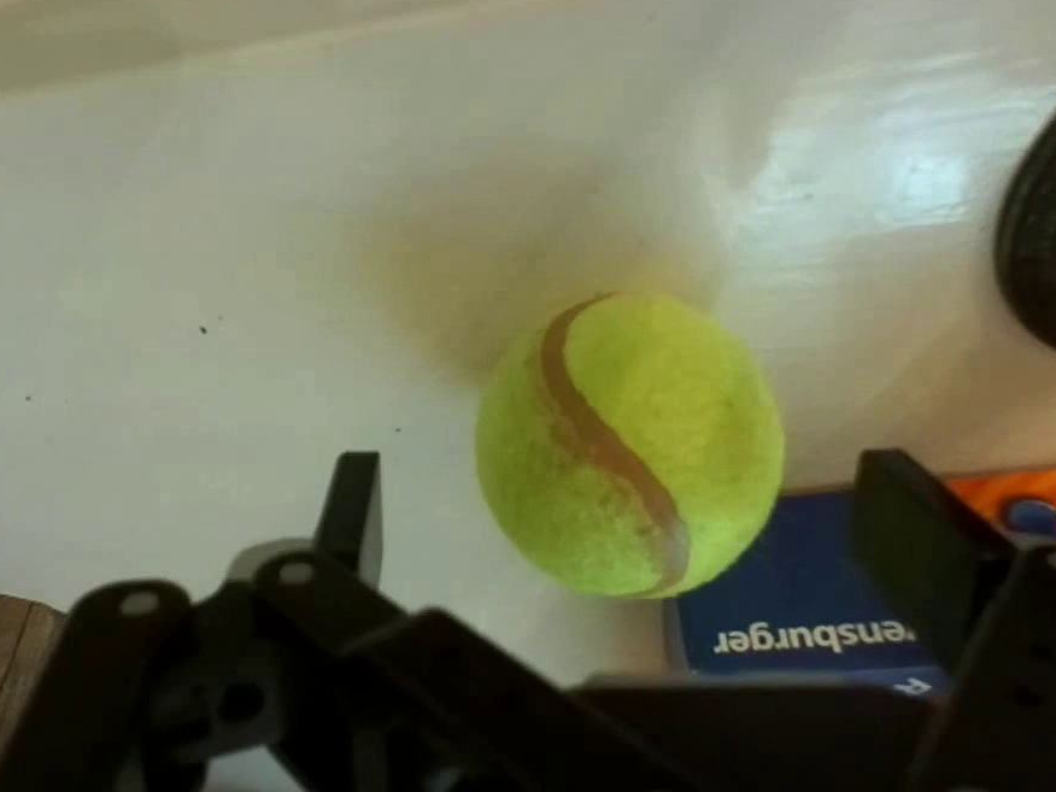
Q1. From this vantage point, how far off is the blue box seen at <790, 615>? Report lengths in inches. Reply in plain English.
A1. Measured from the camera, the blue box seen at <790, 615> is 8.4 in away.

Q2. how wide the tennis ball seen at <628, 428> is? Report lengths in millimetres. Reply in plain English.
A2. The width of the tennis ball seen at <628, 428> is 58 mm.

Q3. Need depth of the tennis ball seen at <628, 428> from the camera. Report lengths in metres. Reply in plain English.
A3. In this image, the depth of the tennis ball seen at <628, 428> is roughly 0.157 m.

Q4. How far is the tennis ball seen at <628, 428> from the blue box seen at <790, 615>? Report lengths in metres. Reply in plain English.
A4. The blue box seen at <790, 615> lies at a distance from the tennis ball seen at <628, 428> of about 0.090 m.

